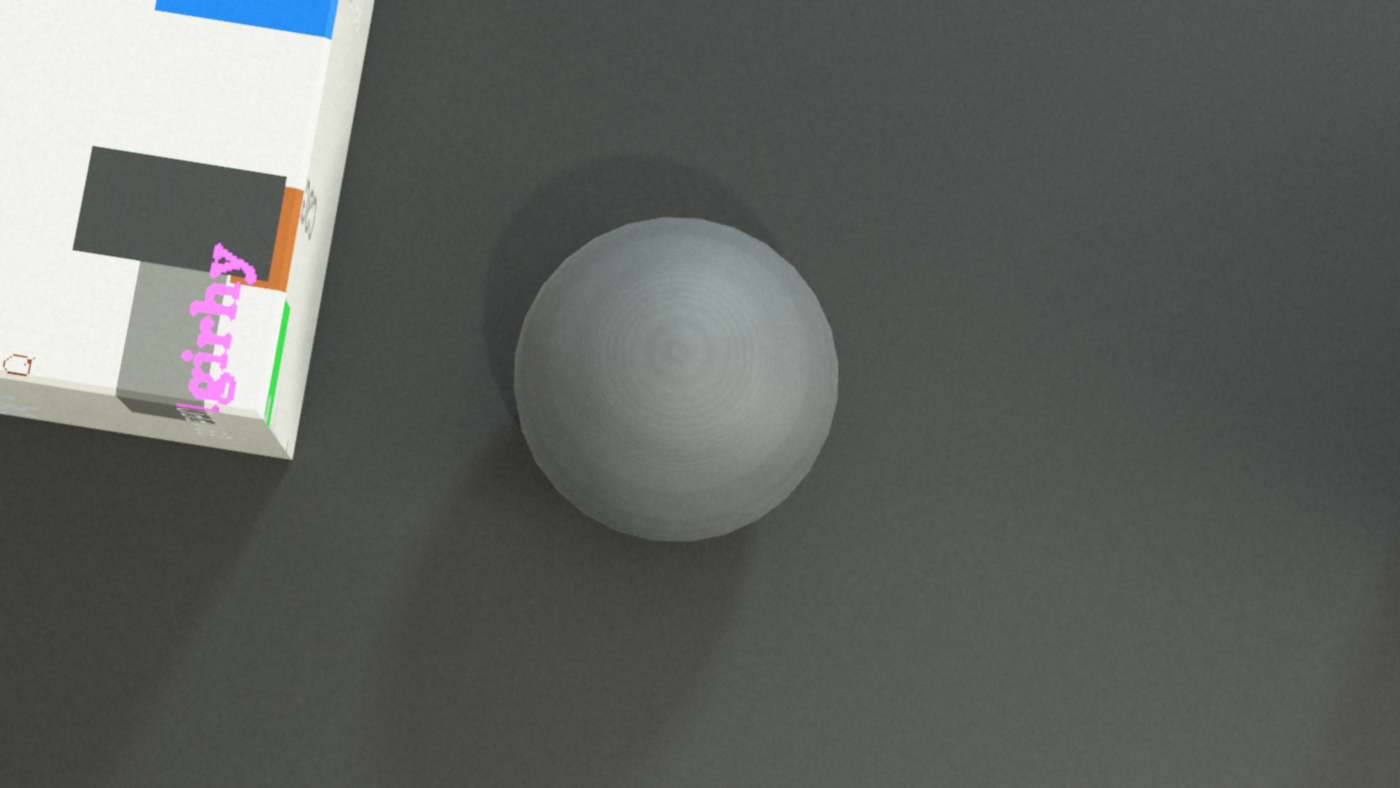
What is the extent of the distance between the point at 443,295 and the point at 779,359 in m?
0.057

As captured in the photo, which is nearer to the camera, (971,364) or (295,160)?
(295,160)

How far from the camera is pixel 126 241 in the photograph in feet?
1.179

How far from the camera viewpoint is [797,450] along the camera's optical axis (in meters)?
0.365

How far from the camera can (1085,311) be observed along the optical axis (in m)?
0.399

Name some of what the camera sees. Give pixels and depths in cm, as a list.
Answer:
- ball (675, 379): 35.6 cm

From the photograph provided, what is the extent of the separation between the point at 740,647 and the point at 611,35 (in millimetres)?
82

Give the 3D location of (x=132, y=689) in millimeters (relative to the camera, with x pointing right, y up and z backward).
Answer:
(-72, -37, -387)

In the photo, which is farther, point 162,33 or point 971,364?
point 971,364

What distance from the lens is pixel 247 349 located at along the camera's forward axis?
14.09 inches

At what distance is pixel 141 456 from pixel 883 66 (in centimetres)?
10.9

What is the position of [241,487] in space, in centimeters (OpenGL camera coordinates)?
(-5.9, -1.2, -39.2)

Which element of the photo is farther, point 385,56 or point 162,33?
point 385,56

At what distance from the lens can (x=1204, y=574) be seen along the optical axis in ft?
1.293

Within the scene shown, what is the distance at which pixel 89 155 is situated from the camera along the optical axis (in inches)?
14.20

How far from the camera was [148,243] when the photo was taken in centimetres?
35.9

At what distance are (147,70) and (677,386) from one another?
7.4 centimetres

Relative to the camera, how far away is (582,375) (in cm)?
35.9
